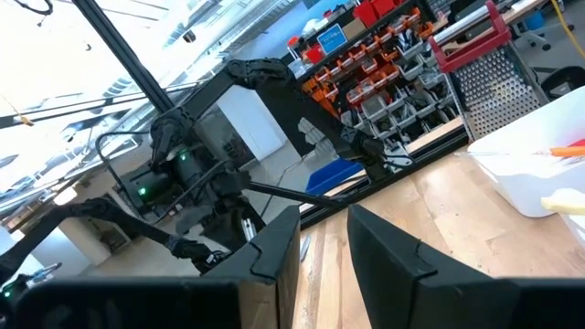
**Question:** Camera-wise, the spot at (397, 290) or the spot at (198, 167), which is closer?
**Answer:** The spot at (397, 290)

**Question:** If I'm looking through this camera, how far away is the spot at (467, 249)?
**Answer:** 429 mm

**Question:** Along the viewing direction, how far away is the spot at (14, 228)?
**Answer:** 4071 mm

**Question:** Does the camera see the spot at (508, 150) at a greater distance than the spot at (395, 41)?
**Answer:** Nope

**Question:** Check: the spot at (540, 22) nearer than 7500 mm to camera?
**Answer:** Yep

